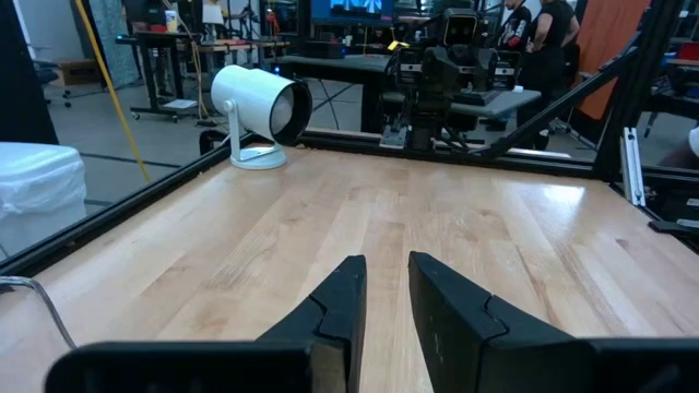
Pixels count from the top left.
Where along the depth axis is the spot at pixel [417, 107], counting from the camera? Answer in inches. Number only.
27.4
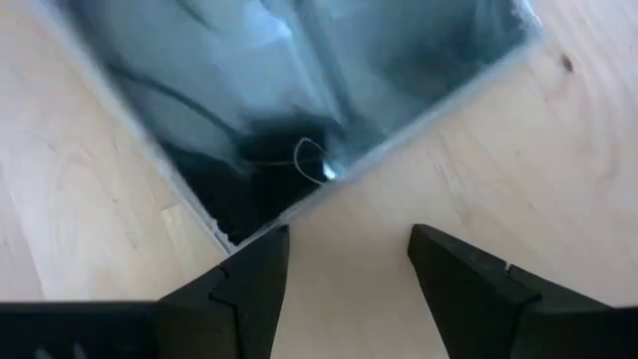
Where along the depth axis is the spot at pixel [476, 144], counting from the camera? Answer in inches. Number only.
4.1
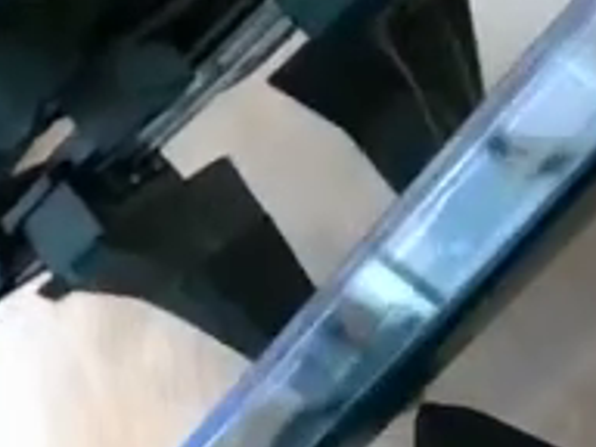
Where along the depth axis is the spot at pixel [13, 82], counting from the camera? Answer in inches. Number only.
6.3
